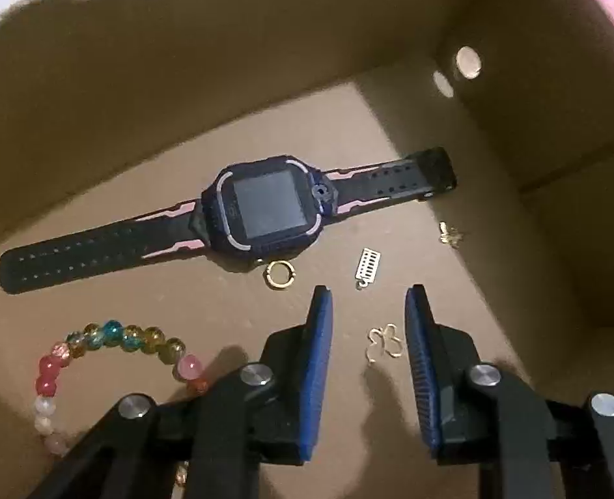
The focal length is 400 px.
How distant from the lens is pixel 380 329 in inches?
7.25

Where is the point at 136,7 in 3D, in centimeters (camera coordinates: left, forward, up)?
(4.9, 8.8, 6.3)

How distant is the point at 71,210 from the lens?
16.3 cm

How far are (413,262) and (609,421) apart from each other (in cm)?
14.0

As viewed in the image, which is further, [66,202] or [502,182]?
[502,182]

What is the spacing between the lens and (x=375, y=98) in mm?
207

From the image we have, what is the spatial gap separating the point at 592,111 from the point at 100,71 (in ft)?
0.67

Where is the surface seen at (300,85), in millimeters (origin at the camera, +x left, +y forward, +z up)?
(5, 188, 81)

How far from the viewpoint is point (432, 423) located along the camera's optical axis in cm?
7.2

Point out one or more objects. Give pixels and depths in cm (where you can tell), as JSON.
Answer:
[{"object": "cardboard box", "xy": [571, 103], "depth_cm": 15.4}, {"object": "little gold rectangular charm", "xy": [368, 269], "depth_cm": 18.9}, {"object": "watch", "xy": [265, 211], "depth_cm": 17.0}, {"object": "gold ring", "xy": [279, 275]}, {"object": "beaded bracelet", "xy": [116, 348]}]

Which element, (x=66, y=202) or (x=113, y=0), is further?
(x=66, y=202)

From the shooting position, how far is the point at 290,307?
17.8 cm

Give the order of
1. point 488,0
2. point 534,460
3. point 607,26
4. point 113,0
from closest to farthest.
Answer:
point 534,460, point 113,0, point 607,26, point 488,0

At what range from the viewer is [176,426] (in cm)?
7.6

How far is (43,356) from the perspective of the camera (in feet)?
0.49

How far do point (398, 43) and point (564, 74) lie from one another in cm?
8.9

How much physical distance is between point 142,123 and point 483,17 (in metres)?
0.18

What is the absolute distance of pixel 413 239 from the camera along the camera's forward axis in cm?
19.6
